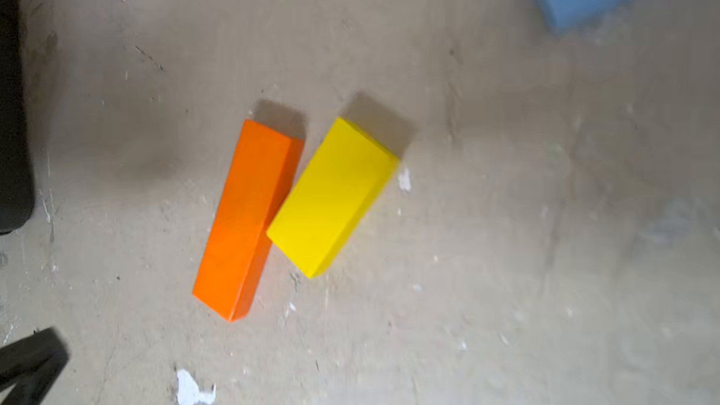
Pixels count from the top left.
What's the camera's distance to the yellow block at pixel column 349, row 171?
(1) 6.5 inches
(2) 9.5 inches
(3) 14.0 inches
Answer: 1
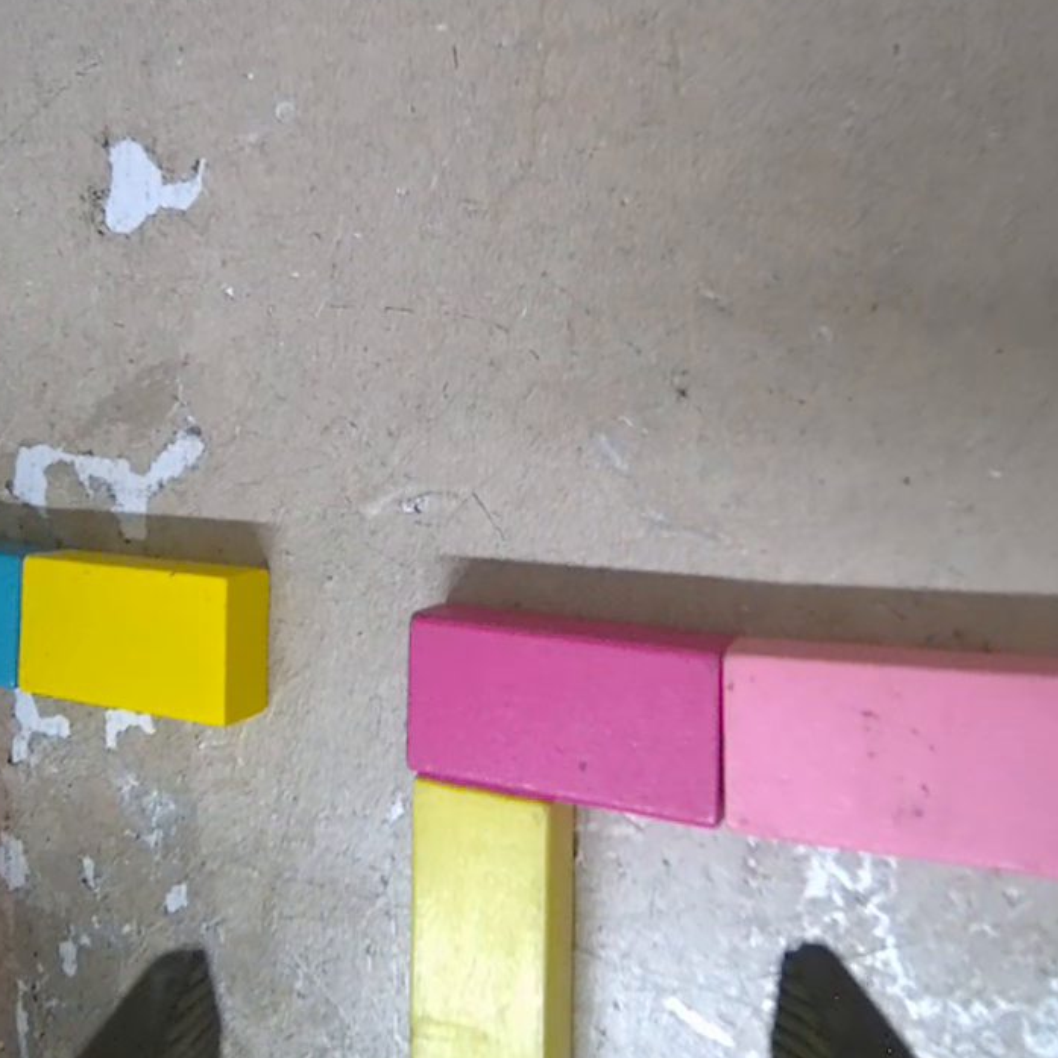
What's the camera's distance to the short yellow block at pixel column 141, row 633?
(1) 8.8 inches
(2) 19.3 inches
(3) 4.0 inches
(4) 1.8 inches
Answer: 1
